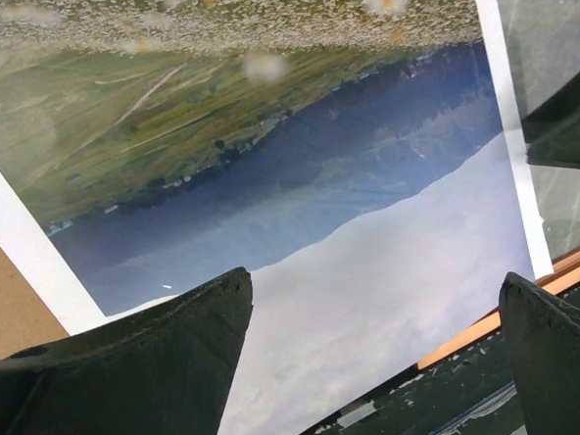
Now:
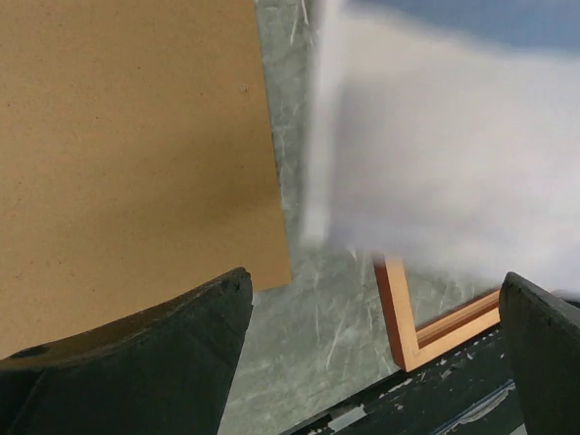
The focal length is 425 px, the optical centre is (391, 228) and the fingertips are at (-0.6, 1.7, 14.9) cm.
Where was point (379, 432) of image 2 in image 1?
[389, 427]
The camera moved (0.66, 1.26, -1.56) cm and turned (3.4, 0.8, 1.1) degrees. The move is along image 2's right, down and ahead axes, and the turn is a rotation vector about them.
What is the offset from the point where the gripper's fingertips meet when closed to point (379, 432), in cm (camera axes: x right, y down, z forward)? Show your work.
In image 1: (389, 427)
Lens distortion: small
Corrected for the turn = (389, 427) rotated by (-3.4, -0.8, -1.1) degrees = (387, 459)
Parallax in y = 459 - 432 = 27 px
Pixels from centre = 459 - 228 = 231 px
Depth = (focal length · move down - pixels from centre · move ahead) / parallax = (425 · 1.26 - 231 · (-1.56)) / 27 = (535.5 - (-360.36)) / 27 = 895.86 / 27 = 33.2 cm
Right of the camera ≈ -0.9 cm
Down from the camera ≈ 16.1 cm
Offset = (right, down, depth) - fingertips = (-0.9, 16.1, 33.2) - (-0.6, 1.7, 14.9) = (-0.3, 14.4, 18.3) cm
Between the fingers? no
